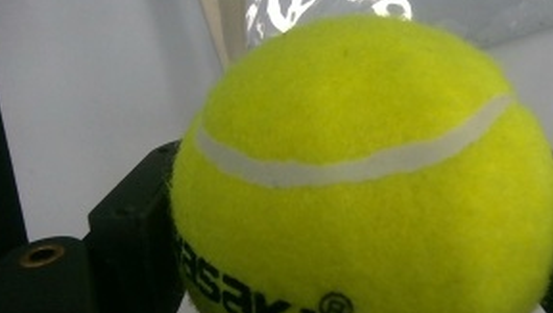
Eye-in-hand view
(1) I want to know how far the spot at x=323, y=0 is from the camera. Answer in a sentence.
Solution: It's roughly 25.2 centimetres from the lens.
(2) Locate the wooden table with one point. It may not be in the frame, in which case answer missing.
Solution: missing
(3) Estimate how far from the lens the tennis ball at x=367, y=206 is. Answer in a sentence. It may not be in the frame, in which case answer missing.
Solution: I'd estimate 5.6 centimetres.
